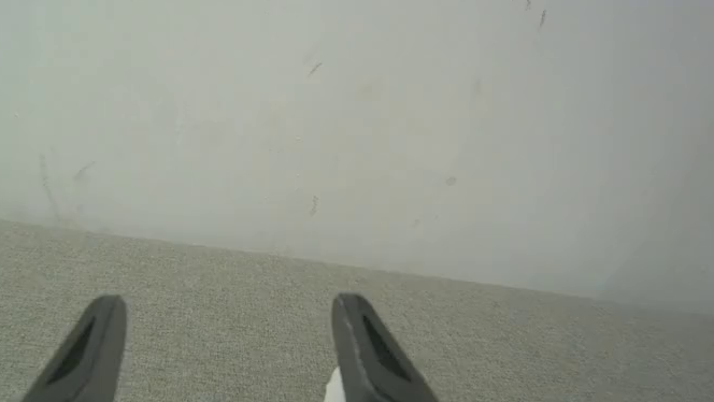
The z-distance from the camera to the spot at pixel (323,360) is 28.6 cm.
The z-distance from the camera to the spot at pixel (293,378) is 26.4 cm.
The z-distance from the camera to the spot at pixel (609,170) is 57.7 cm.
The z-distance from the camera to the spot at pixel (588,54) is 51.9 cm.
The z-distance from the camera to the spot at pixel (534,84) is 52.3 cm.
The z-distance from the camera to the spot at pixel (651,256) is 63.6 cm.
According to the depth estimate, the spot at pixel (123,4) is 42.6 cm from the camera.
